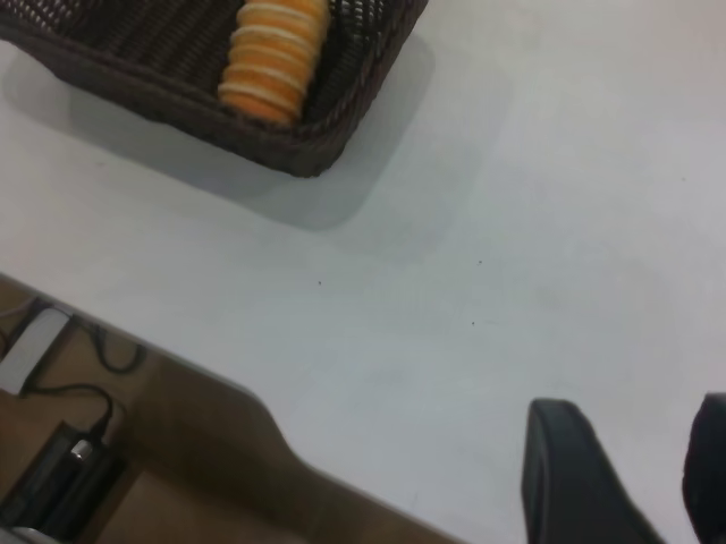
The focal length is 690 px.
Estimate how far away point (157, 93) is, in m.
0.417
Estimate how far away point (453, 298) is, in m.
0.458
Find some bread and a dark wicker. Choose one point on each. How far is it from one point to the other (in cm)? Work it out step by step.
Bread: pixel (278, 39), depth ≈ 46.9 cm
Dark wicker: pixel (150, 56), depth ≈ 54.1 cm
Offset across the image ≈ 10.8 cm
Depth offset = 54.1 − 46.9 = 7.2 cm
Total distance = √(offset across the image² + depth offset²) = √(10.8² + 7.2²) = 13.0 cm
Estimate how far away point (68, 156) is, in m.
0.511
